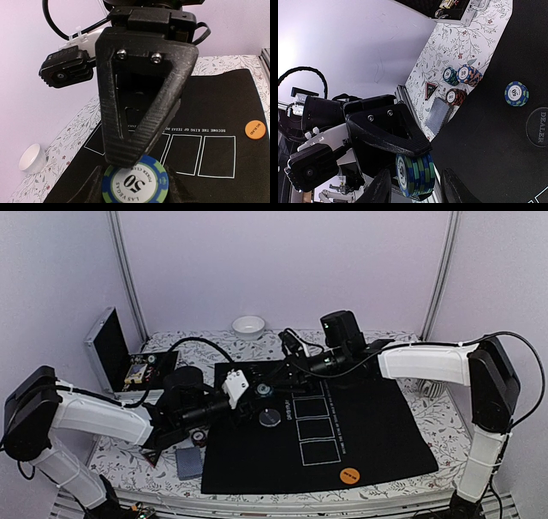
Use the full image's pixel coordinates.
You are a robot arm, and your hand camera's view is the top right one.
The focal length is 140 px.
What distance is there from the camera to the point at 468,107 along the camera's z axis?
0.990ft

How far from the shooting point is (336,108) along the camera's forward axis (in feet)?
0.633

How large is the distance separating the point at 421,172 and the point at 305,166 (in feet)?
0.338

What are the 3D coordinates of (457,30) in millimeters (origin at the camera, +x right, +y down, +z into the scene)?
(135, -218, 398)

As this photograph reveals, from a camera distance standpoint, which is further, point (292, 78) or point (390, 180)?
point (292, 78)

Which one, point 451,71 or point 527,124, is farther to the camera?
point 451,71

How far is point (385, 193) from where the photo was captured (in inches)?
3.05

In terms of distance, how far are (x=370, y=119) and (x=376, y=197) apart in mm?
75

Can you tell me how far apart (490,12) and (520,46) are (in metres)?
0.146

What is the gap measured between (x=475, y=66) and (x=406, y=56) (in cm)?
39.8

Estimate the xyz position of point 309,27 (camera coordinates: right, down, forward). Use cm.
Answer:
(-43.0, -30.1, 42.8)

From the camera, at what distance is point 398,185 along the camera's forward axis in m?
0.115

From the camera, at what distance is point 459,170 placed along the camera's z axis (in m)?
0.281

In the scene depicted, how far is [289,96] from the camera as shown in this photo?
57.6 centimetres

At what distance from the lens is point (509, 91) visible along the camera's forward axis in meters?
0.207

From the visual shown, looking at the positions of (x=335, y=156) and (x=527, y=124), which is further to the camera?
(x=527, y=124)

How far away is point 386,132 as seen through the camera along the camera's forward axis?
0.109 meters
